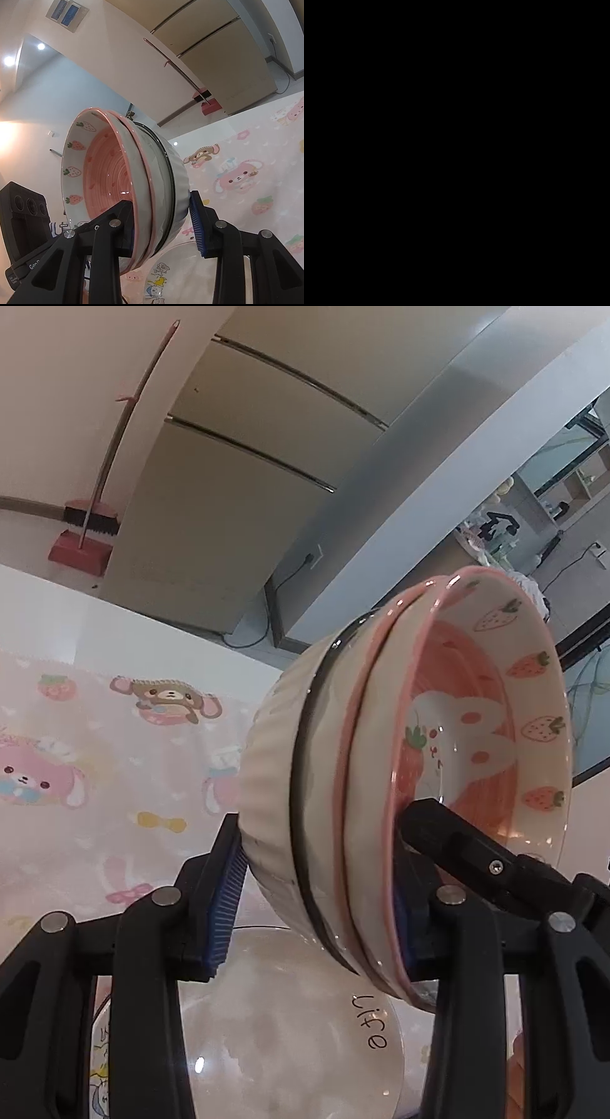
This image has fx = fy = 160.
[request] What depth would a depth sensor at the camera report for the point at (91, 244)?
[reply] roughly 6.2 cm
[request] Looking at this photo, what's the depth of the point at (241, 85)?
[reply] roughly 92.9 cm
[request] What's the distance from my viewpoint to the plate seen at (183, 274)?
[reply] roughly 18.8 cm
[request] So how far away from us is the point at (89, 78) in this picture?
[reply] roughly 298.8 cm
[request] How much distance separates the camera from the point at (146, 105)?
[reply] roughly 183.2 cm
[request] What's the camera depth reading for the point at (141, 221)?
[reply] roughly 6.9 cm
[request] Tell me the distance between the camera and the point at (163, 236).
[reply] roughly 8.5 cm
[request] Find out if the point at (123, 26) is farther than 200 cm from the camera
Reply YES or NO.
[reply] NO
